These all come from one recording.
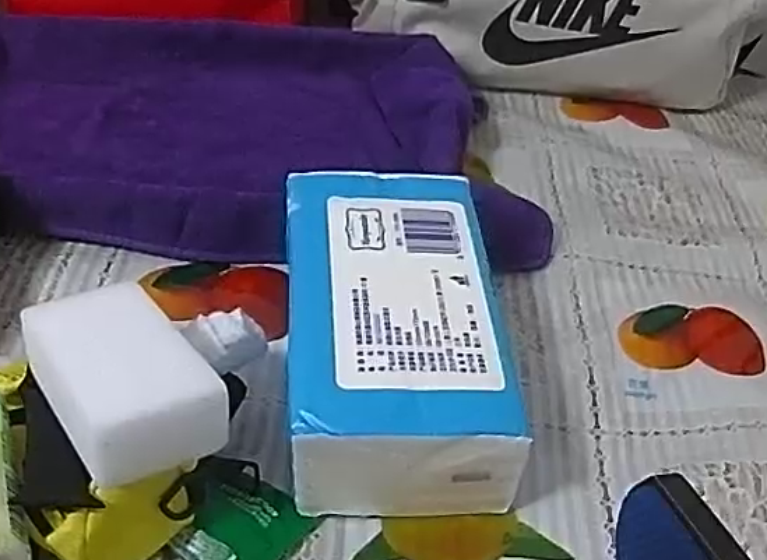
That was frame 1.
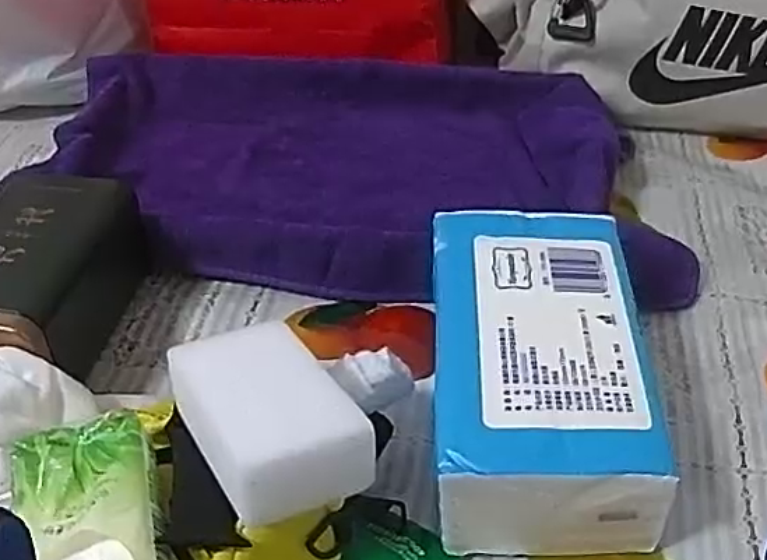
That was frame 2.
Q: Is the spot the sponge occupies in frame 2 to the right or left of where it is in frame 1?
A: right
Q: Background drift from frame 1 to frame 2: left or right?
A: right
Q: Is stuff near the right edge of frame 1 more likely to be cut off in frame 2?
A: yes
